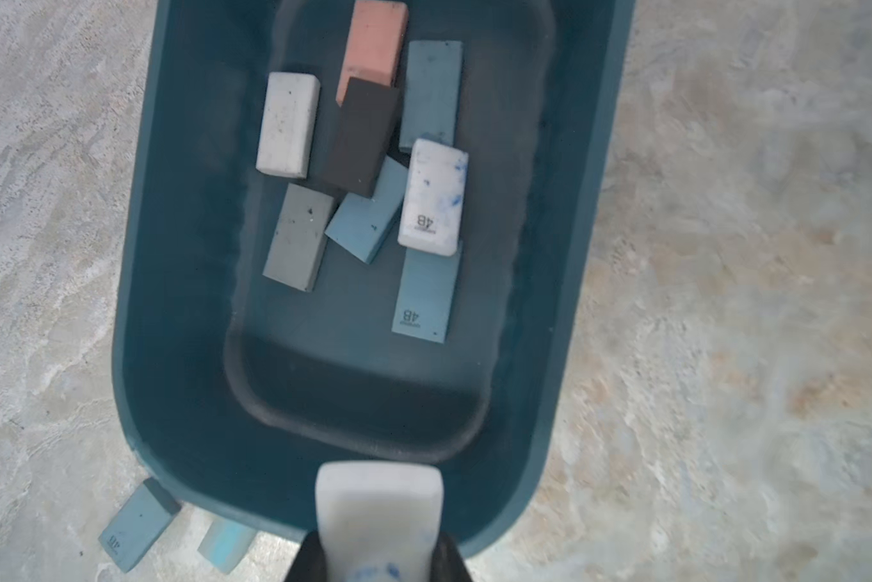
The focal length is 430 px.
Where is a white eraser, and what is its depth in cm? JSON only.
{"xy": [292, 95], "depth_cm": 20.8}
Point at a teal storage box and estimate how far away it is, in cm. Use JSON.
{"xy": [266, 379], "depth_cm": 22.2}
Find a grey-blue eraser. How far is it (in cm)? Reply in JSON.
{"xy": [360, 224], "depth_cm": 20.1}
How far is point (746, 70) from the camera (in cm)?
18.2
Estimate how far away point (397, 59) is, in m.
0.201
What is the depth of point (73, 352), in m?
0.252
